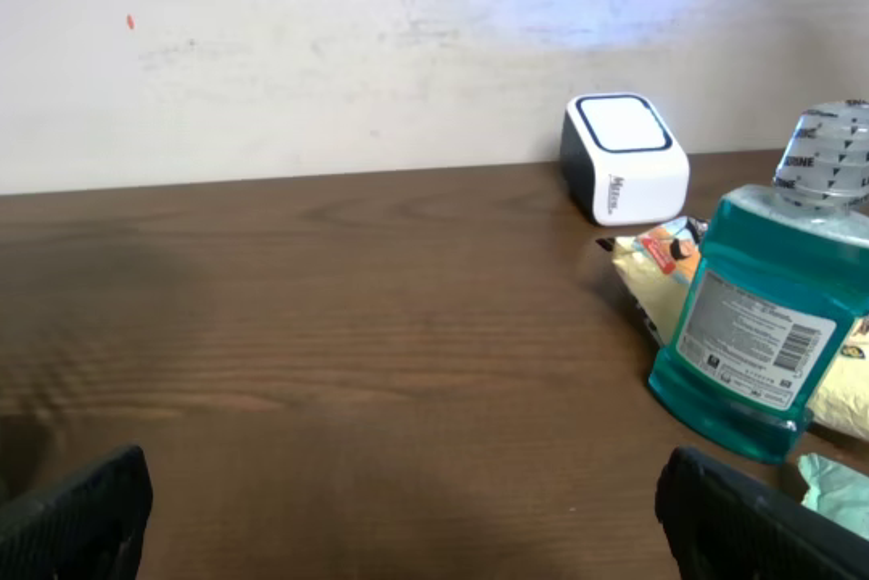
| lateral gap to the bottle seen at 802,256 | Right: 172 millimetres |
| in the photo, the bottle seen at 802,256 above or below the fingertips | Above |
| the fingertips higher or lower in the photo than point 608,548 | Higher |
